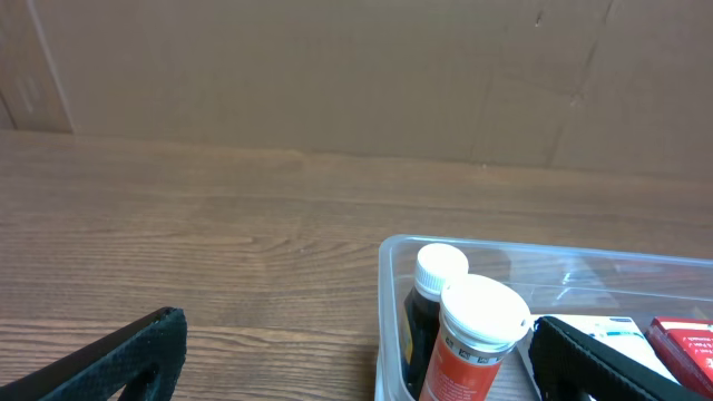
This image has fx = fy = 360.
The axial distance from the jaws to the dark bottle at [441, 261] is 3.9 in.
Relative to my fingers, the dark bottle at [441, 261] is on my right.
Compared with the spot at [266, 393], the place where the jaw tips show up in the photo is higher.
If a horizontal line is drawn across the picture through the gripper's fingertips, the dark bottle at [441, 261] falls above it.
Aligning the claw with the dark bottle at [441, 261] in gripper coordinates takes 1.9 in right and 1.9 in down.
